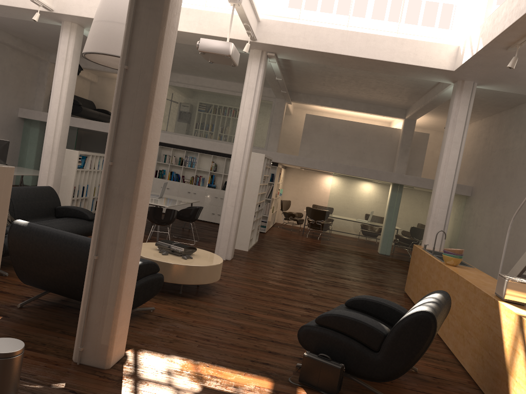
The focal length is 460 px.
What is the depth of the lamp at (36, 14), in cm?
1000.4
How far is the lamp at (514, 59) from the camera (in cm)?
738.0
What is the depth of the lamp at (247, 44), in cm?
947.0
